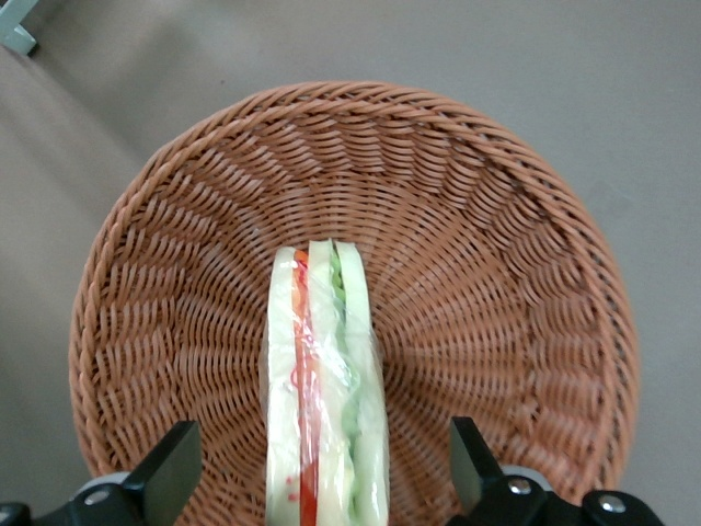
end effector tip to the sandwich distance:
1.5 cm
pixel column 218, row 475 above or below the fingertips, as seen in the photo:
Below
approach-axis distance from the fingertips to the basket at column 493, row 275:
9.3 cm
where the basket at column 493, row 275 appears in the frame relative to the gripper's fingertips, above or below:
Above
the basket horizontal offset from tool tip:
Right 9.5 cm
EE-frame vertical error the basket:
Up 3.4 cm
